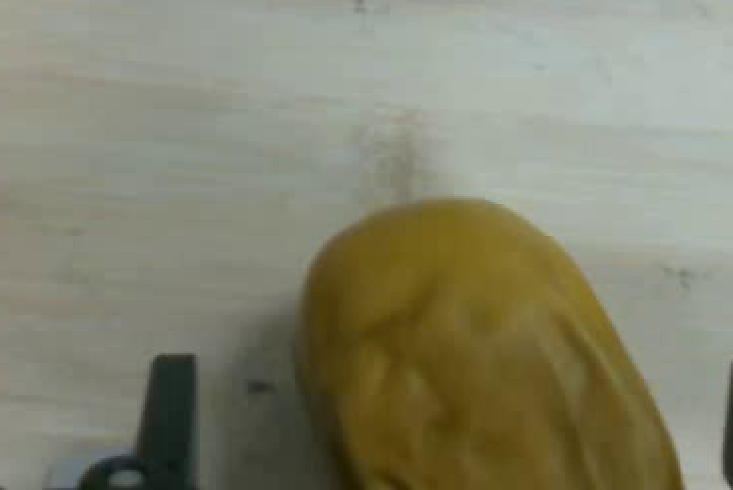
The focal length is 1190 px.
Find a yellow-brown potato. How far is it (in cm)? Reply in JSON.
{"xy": [482, 399], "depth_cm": 16.9}
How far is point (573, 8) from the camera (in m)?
0.238
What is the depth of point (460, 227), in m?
0.184
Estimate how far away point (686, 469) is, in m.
0.216
